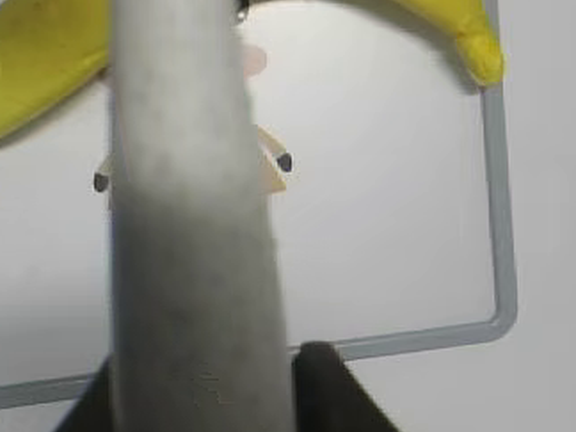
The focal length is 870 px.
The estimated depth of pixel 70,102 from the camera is 28 cm.
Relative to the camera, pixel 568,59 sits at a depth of 31 cm.
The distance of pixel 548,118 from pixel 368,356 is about 10 cm.
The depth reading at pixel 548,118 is 31 cm.
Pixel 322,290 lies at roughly 30 cm from the camera.
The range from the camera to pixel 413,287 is 31 cm.
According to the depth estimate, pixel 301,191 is 29 cm from the camera.
